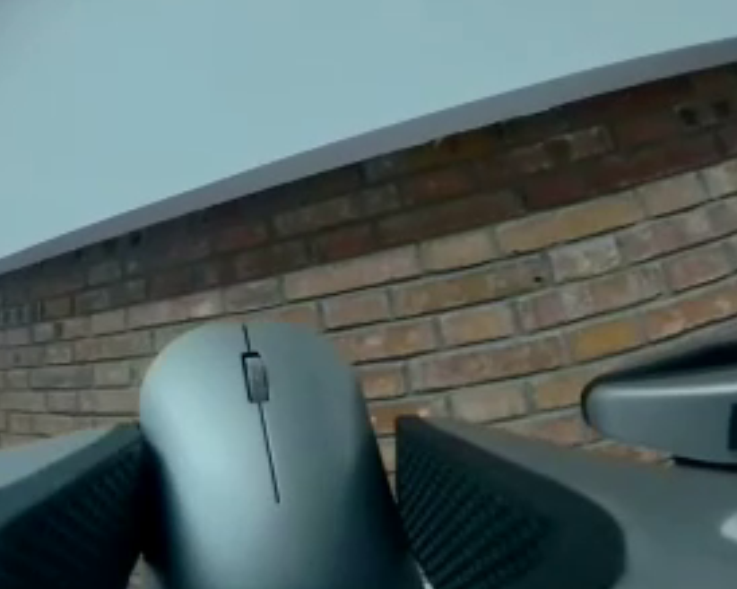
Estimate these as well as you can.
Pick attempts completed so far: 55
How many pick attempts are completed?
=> 55 pick attempts have been completed so far.
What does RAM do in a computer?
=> RAM temporarily holds the data and programs the computer is currently using.
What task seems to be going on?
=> Gripping a computer mouse
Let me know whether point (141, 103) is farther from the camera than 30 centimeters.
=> yes
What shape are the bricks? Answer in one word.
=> Rectangular
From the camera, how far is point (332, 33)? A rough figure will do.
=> about 57 centimeters
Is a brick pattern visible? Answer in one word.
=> Yes
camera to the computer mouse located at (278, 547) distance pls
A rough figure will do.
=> about 8 centimeters
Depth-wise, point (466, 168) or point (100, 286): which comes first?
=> point (466, 168)
